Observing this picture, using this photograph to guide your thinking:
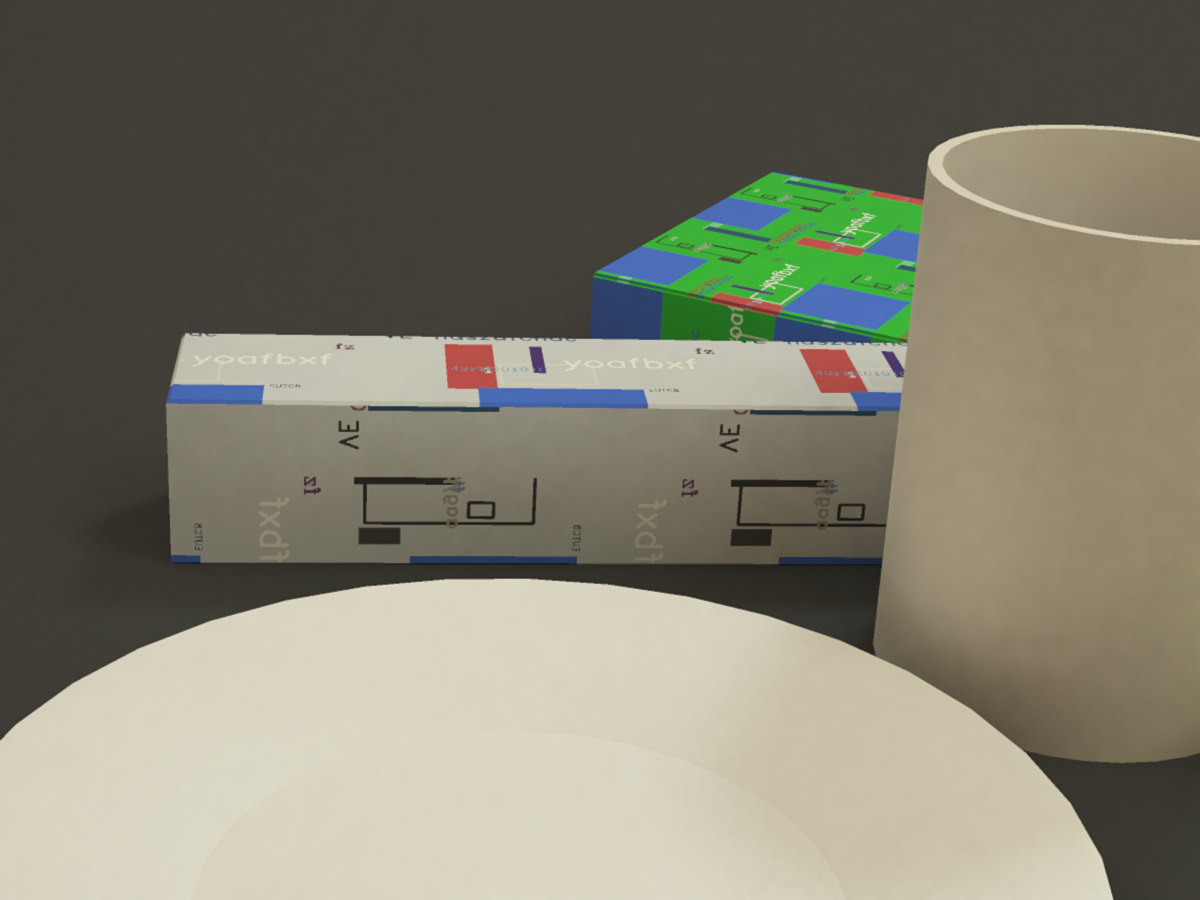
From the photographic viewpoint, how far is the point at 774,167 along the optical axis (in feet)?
2.777

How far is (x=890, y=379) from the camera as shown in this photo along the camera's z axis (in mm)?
522

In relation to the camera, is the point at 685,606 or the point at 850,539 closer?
the point at 685,606

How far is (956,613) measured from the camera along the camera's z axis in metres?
0.445

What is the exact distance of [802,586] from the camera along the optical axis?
1.673ft

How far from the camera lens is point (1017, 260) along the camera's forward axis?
412mm

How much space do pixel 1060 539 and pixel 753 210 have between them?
0.283m

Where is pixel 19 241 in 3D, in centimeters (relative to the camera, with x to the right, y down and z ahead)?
(-19.4, -7.0, 71.6)

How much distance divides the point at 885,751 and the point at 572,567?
0.117m

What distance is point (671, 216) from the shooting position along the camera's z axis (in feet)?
2.556

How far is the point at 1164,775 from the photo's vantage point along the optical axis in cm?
43.9

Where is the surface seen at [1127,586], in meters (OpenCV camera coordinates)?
(0.105, 0.027, 0.427)

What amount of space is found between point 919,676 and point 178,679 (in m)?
0.156

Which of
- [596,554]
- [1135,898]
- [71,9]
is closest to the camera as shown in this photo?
[1135,898]

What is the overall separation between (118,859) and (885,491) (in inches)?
8.43

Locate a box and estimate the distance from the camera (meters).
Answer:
(530,450), 0.501 meters

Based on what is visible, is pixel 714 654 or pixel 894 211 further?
pixel 894 211

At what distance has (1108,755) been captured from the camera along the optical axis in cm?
44.2
